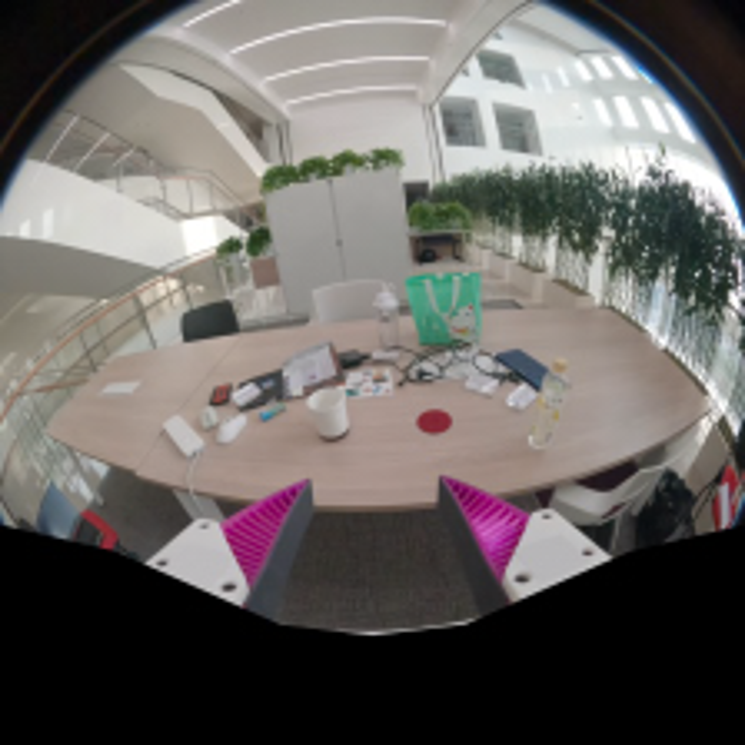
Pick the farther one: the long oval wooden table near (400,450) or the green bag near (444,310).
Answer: It's the green bag.
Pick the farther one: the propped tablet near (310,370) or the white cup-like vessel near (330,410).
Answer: It's the propped tablet.
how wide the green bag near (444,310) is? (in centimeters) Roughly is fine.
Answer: Somewhere near 25 cm.
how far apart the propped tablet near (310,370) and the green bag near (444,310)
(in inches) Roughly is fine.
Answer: Estimated: 20 in.
